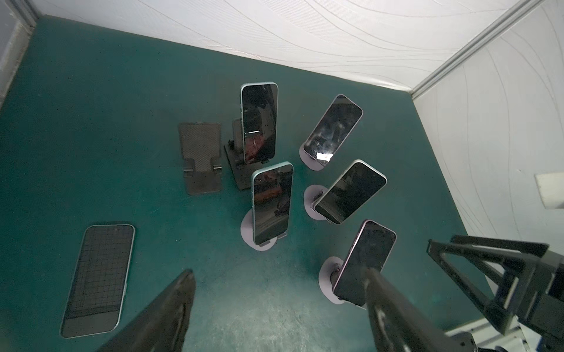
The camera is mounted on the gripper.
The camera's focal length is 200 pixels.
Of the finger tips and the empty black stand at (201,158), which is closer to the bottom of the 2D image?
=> The finger tips.
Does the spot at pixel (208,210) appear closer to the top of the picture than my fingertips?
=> Yes.
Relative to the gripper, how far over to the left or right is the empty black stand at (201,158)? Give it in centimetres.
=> 13.7 centimetres to the left.
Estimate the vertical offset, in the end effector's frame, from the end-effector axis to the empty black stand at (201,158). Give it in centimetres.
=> 5.9 centimetres down.
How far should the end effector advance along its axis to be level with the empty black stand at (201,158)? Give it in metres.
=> Approx. 0.274 metres.
